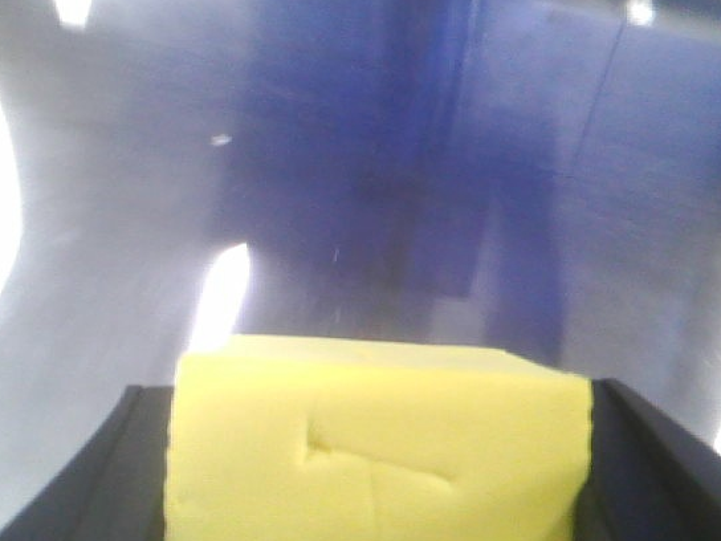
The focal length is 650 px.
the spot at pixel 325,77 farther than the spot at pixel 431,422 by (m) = 0.201
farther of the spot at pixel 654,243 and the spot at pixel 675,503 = spot at pixel 654,243
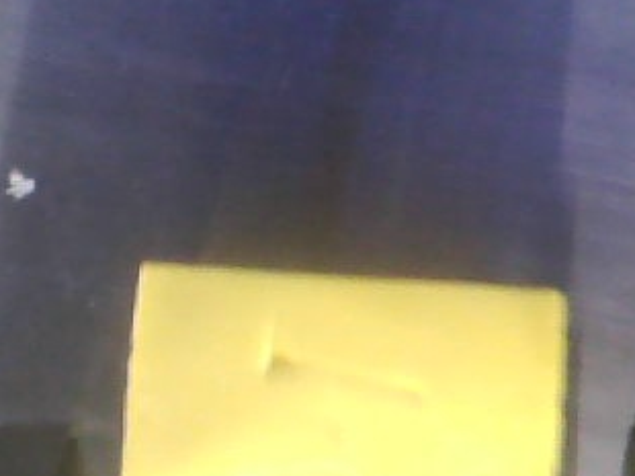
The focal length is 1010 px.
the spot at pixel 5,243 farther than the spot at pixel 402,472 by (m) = 0.051
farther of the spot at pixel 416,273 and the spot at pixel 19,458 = spot at pixel 416,273
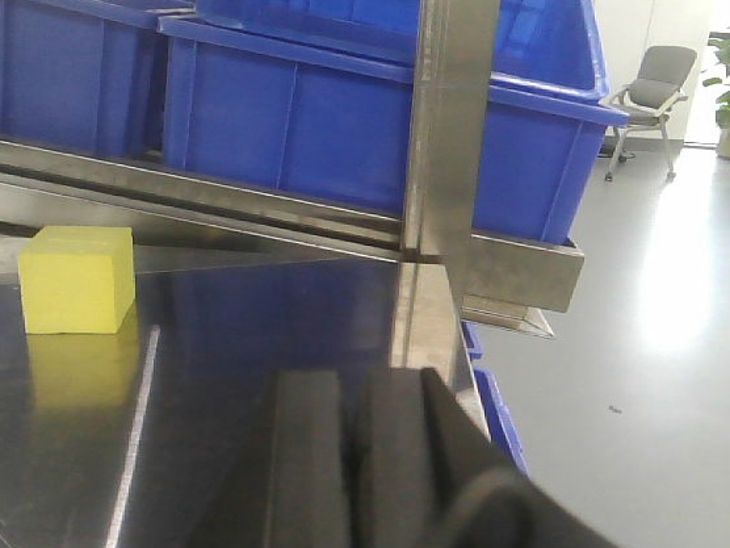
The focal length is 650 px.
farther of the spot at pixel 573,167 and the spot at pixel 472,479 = spot at pixel 573,167
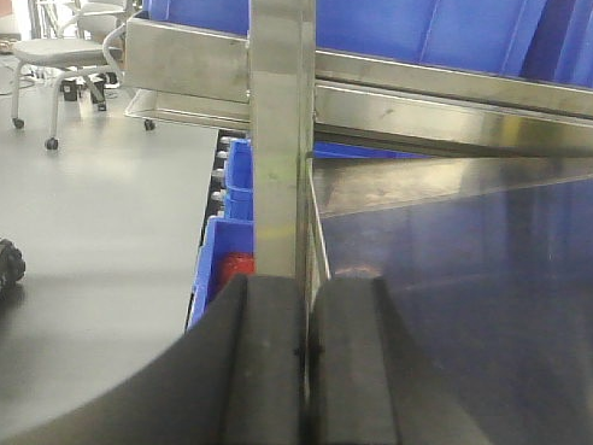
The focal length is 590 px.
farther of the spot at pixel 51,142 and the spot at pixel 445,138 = spot at pixel 51,142
